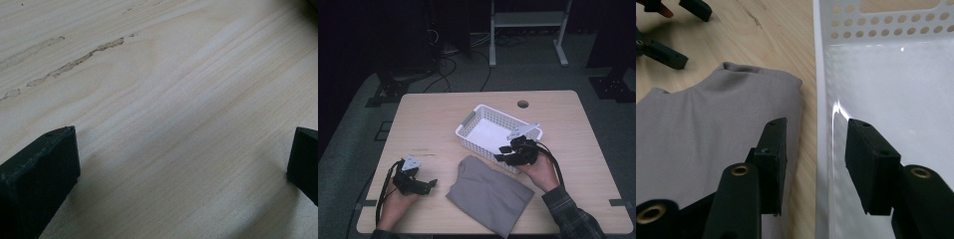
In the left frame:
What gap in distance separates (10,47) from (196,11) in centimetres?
12.4

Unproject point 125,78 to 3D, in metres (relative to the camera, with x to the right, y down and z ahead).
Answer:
(-0.019, -0.023, 0.127)

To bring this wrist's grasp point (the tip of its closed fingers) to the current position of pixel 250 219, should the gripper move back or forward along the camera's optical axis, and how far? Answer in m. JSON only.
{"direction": "back", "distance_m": 0.018}

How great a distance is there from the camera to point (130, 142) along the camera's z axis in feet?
0.363

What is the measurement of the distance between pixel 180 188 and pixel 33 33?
13.4cm

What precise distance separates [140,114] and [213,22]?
8.4 cm

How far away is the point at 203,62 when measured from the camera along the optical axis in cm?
13.2

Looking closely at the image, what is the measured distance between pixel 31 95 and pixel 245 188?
12.4 centimetres

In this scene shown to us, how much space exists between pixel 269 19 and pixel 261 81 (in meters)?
0.054

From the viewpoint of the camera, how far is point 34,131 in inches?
4.45

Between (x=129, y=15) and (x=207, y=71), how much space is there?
6.8 cm

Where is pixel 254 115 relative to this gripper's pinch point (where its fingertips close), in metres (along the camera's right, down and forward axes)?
(0.040, -0.009, 0.003)

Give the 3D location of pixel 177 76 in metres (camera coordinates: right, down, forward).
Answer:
(0.011, -0.026, 0.127)

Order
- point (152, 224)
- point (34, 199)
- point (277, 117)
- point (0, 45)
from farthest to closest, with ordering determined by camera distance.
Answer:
point (0, 45) > point (277, 117) > point (152, 224) > point (34, 199)

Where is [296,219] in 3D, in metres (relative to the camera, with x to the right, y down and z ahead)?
(0.062, 0.045, 0.095)

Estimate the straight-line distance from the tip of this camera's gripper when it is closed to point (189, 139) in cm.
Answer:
0.5

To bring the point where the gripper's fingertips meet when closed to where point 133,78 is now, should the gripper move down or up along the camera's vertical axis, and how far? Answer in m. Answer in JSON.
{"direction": "up", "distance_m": 0.031}

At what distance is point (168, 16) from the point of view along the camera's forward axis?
0.148 metres

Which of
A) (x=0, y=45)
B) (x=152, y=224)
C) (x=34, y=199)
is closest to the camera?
(x=34, y=199)

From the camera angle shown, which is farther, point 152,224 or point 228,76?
point 228,76

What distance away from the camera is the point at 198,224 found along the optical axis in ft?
0.312

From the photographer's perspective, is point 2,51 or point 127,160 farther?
point 2,51

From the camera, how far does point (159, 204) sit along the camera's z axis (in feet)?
0.322

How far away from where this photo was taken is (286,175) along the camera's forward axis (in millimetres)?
103

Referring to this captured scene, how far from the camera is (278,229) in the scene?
0.307ft

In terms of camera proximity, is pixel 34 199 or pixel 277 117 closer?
pixel 34 199

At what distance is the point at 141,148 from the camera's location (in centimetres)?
10.9
